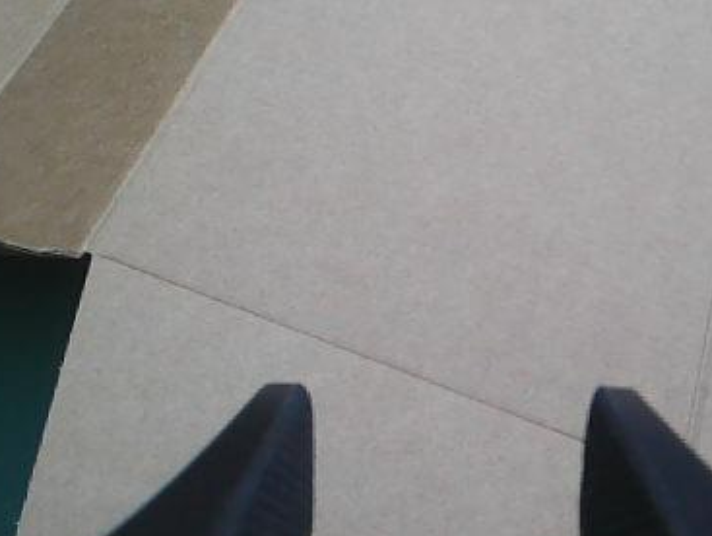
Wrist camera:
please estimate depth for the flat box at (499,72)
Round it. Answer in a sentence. The estimated depth of the flat box at (499,72) from the camera is 0.35 m.
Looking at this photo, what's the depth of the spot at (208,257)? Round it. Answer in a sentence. The spot at (208,257) appears at a camera distance of 0.32 m.
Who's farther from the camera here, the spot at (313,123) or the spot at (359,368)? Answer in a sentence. Ranking the spot at (313,123) and the spot at (359,368) by depth, the farther comes out as the spot at (313,123).
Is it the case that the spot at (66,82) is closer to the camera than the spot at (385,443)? nope
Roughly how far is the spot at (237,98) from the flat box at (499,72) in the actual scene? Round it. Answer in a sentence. Measured point to point, the spot at (237,98) and the flat box at (499,72) are 0.10 m apart.
